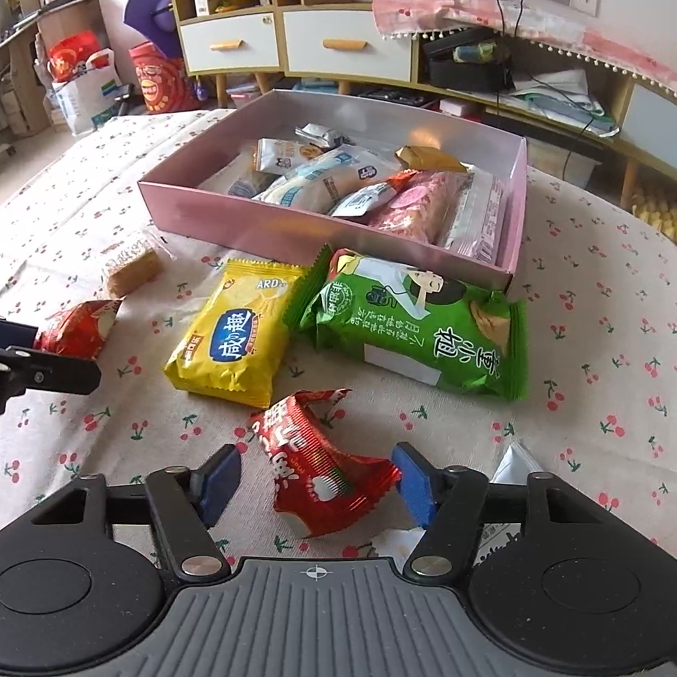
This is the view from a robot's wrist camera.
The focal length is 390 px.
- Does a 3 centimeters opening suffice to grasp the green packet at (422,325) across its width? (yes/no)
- no
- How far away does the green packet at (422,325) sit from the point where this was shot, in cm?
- 16.5 centimeters.
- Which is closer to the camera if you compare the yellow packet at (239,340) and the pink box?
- Going with the yellow packet.
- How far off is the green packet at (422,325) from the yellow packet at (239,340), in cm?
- Approximately 8.6 centimeters.
